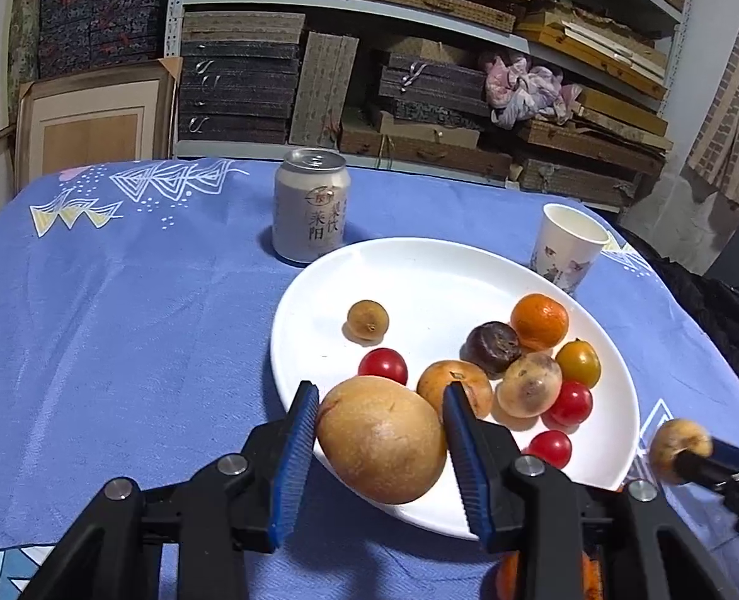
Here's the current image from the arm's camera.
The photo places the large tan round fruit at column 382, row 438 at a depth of 10 centimeters.
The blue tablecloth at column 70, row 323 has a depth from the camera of 23 centimeters.
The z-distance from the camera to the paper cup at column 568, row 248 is 31 centimeters.
